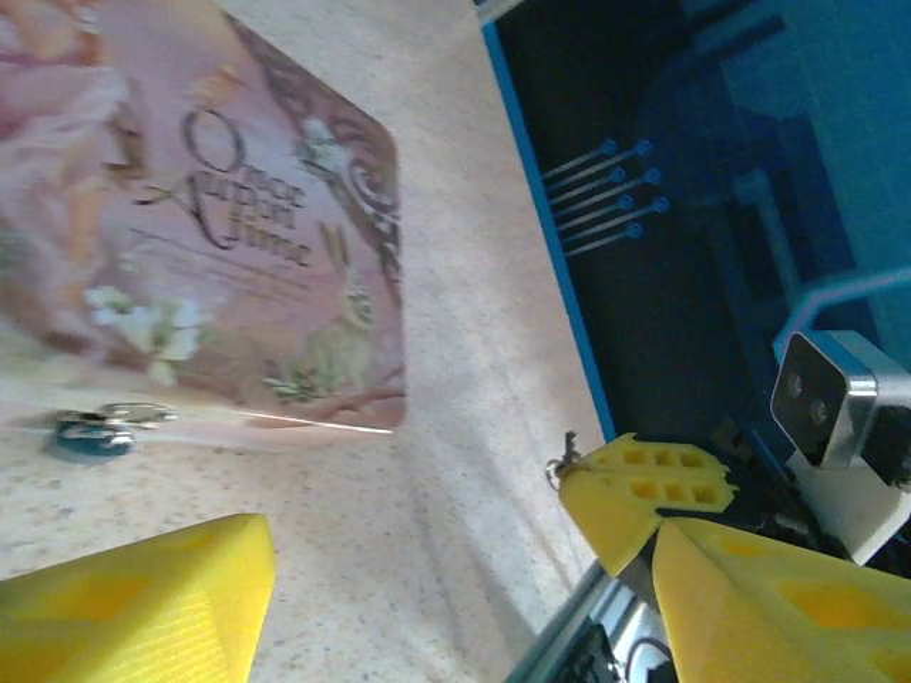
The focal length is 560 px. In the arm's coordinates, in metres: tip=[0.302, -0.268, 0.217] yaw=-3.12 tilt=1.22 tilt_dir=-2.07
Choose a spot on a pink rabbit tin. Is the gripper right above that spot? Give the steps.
Pink rabbit tin: at (201, 198)
Spot straight below the gripper: (17, 585)
Offset right in the image ≈ -0.010 m (as if seen from straight overhead; perspective puts the point's pixel right of the landing spot)
Offset up in the image ≈ 0.131 m
Image right, in the arm's axes = (cos(yaw), sin(yaw)) = (cos(-3.12), sin(-3.12)) = (-1.000, -0.022)
Image up, in the arm's axes = (-sin(yaw), cos(yaw)) = (0.022, -1.000)
Move = offset right × image right + offset up × image up = -0.010 × (-1.000, -0.022) + 0.131 × (0.022, -1.000) = (0.013, -0.131) m
New position = tip + move = (0.302, -0.268) + (0.013, -0.131) = (0.315, -0.399) m
Length of the move = √(0.013² + (-0.131)²) = 0.132 m
Lined up (within 0.02 m)? 0.132 ≥ 0.02, so no
